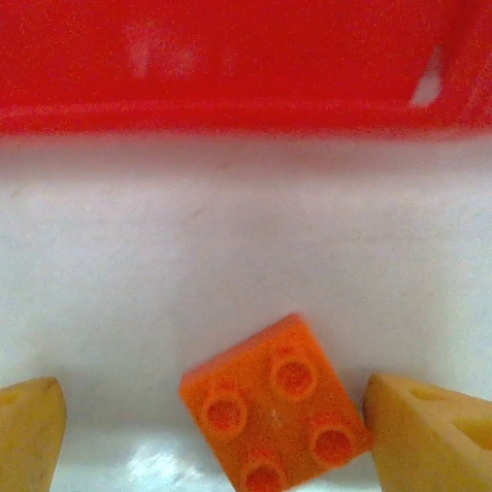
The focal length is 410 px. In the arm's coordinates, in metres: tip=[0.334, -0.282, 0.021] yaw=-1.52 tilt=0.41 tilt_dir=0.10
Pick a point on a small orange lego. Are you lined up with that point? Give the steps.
Small orange lego: pixel (280, 422)
Going straight down, the gripper lands at: (212, 397)
Error right in the image ≈ 0.015 m
Error up in the image ≈ -0.003 m
Image right, in the arm's axes = (cos(yaw), sin(yaw)) = (cos(-1.52), sin(-1.52)) = (0.051, -0.999)
Image up, in the arm's axes = (-sin(yaw), cos(yaw)) = (0.999, 0.051)
Move = error right × image right + error up × image up = 0.015 × (0.051, -0.999) + (-0.003) × (0.999, 0.051) = (-0.002, -0.015) m
Target = tip + move = (0.334, -0.282) + (-0.002, -0.015) = (0.332, -0.297) m
Distance to move = √((-0.002)² + (-0.015)²) = 0.015 m
Lined up (within 0.02 m)? 0.015 < 0.02, so yes
